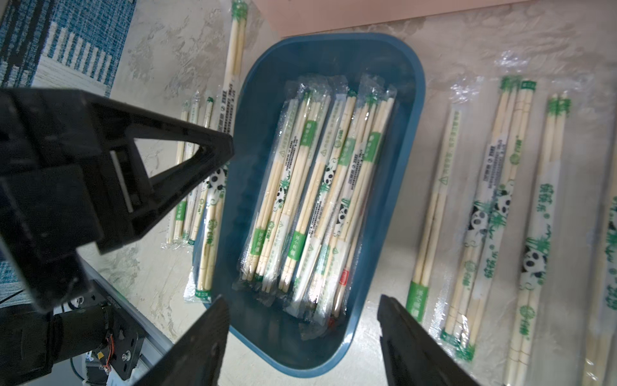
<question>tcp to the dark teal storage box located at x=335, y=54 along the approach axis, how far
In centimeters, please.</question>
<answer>16.0</answer>
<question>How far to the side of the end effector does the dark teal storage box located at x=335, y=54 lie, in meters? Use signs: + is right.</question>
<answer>0.026</answer>
